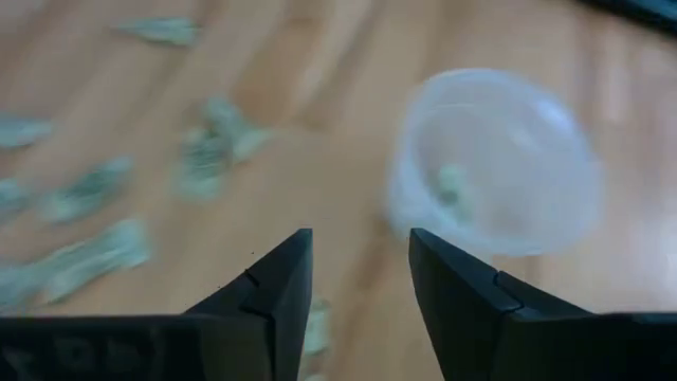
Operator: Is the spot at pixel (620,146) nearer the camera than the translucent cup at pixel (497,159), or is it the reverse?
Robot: translucent cup at pixel (497,159)
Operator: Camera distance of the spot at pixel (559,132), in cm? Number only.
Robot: 19.3
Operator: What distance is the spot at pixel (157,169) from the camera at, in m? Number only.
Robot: 0.230
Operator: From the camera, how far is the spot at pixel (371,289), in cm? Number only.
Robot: 22.1
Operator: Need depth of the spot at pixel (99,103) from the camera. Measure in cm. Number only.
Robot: 24.2
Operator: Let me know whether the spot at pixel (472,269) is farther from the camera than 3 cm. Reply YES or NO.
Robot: YES
